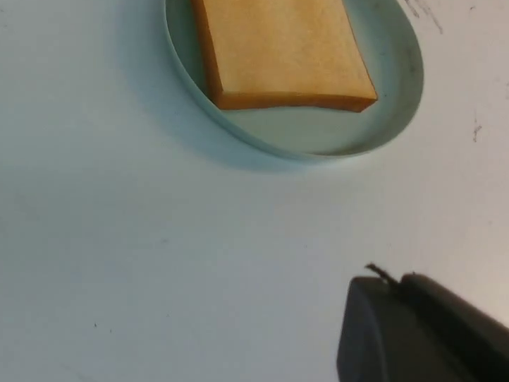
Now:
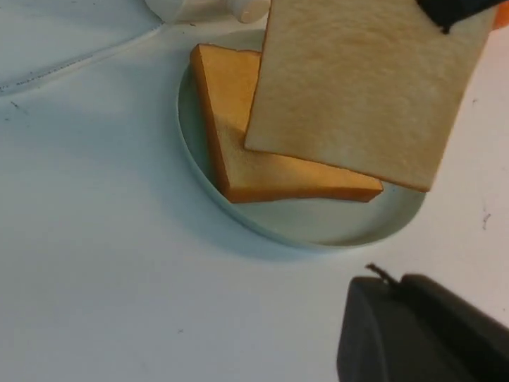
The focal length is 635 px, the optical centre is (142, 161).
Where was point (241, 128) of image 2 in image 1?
[236, 29]
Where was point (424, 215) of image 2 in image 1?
[416, 125]
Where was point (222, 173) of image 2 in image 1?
[215, 77]
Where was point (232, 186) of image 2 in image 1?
[225, 91]
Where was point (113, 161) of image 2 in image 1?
[98, 65]
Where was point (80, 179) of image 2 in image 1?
[63, 84]
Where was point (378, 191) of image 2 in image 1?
[372, 100]
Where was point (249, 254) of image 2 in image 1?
[240, 163]
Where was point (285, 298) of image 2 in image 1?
[276, 208]
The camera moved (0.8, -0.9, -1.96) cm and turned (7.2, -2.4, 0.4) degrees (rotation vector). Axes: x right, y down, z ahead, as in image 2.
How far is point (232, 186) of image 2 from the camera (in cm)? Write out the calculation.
In image 1: (225, 91)
Lens distortion: small
With the camera's turn undone = (225, 91) rotated by (-7.2, 2.4, -0.4) degrees = (251, 170)
Shift in x = 251 - 232 = 19 px
Pixels from centre = 251 - 142 = 109 px
Depth = (focal length * move right - pixels from centre * move ahead) / shift = (635 * 0.8 - 109 * (-1.96)) / 19 = (508 - (-213.64)) / 19 = 721.64 / 19 = 38.0 cm
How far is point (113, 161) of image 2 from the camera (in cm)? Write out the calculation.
In image 1: (98, 65)
Lens distortion: small
With the camera's turn undone = (98, 65) rotated by (-7.2, 2.4, -0.4) degrees = (125, 146)
Shift in y = 146 - 161 = -15 px
Pixels from centre = 146 - 161 = -15 px
Depth = (focal length * move down - pixels from centre * move ahead) / shift = (635 * (-0.9) - (-15) * (-1.96)) / (-15) = (-571.5 - 29.4) / (-15) = -600.9 / (-15) = 40.1 cm
